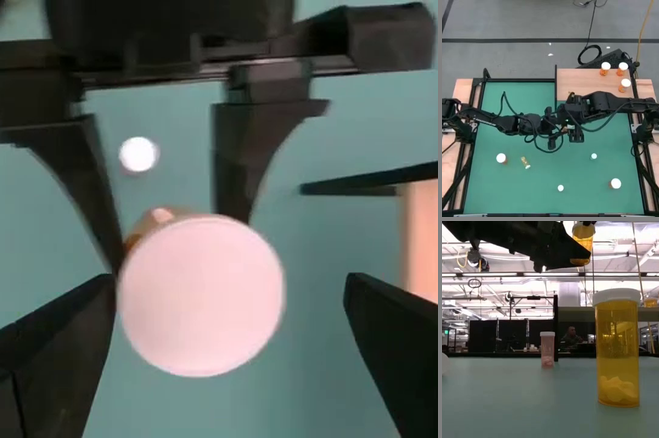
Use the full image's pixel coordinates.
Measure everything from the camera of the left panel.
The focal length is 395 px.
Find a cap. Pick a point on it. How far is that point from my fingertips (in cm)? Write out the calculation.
Where the fingertips would meet: pixel (229, 288), depth ≈ 10.9 cm
Cap: pixel (201, 296), depth ≈ 12.7 cm
Forward = object depth − fingertip depth = 12.7 − 10.9 = 1.8 cm
Right of the fingertips ≈ -0.7 cm
Down from the fingertips ≈ 0.6 cm
Total distance = √(forward² + right² + down²) = √(1.8² + (-0.7)² + 0.6²) = 2.0 cm
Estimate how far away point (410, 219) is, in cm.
25.2
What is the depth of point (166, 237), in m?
0.125
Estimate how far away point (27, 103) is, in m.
0.118
